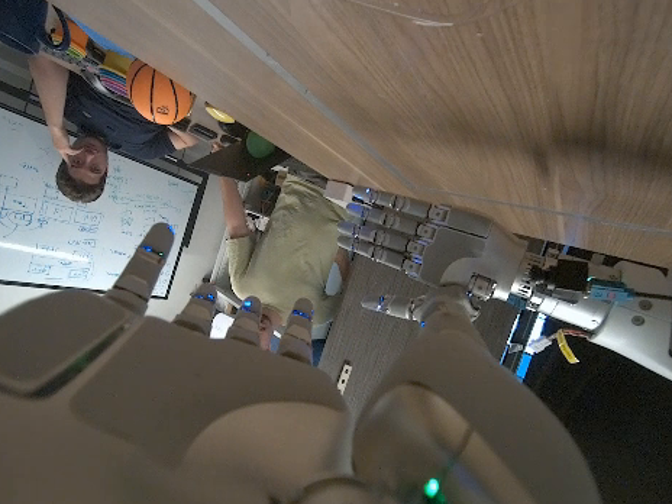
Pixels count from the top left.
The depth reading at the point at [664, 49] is 0.20 m.
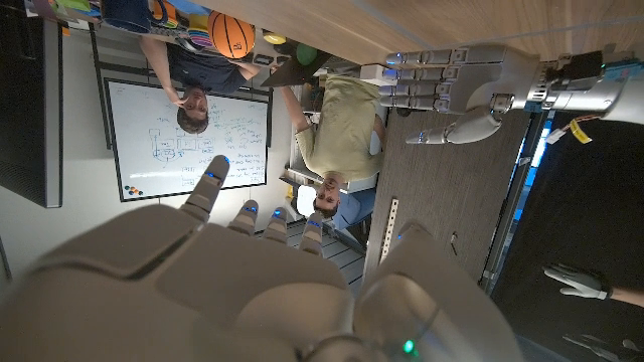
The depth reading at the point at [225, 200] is 2.42 m.
